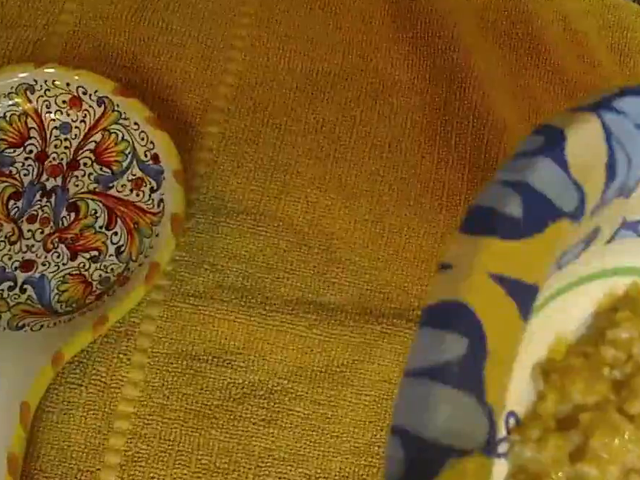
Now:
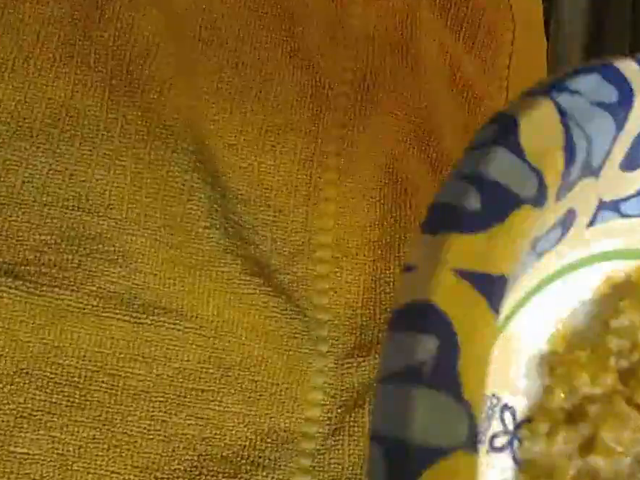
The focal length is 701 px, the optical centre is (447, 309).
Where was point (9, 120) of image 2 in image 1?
[390, 192]
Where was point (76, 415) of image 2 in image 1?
hidden
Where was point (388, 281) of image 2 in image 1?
out of view
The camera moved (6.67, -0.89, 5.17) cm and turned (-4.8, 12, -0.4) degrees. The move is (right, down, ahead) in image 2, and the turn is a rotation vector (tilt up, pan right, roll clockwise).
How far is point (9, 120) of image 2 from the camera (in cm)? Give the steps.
Same point in image 1: (390, 192)
Lens distortion: too large to triangulate
Depth: about 22.5 cm
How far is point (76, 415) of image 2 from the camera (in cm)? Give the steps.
Same point in image 1: hidden, so can't triangulate
Depth: about 22.1 cm
